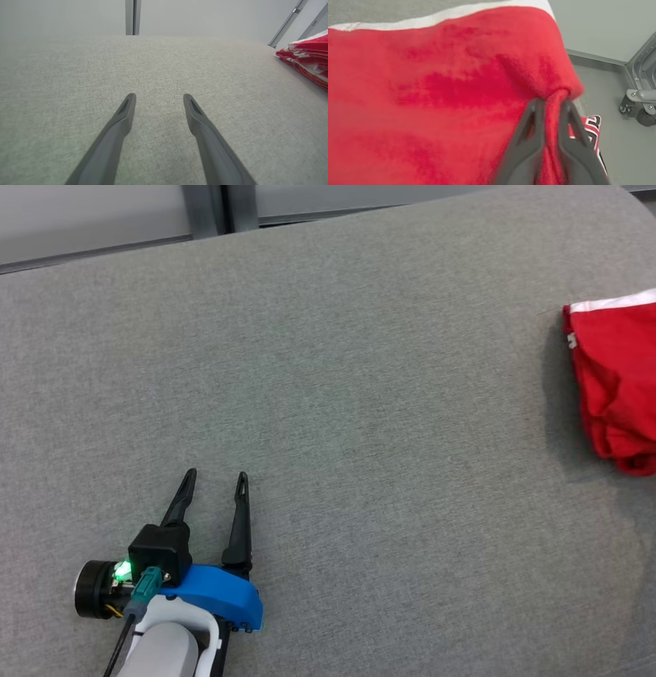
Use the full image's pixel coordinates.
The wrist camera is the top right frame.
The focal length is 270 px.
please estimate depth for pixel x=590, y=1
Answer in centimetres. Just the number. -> 65.9
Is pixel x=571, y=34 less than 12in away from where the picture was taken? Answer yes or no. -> No.
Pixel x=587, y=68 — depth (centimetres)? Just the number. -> 80.1
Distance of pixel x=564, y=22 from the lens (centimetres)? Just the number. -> 71.4
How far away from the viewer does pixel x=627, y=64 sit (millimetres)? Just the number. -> 839
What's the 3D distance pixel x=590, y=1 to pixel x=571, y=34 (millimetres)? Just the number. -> 111
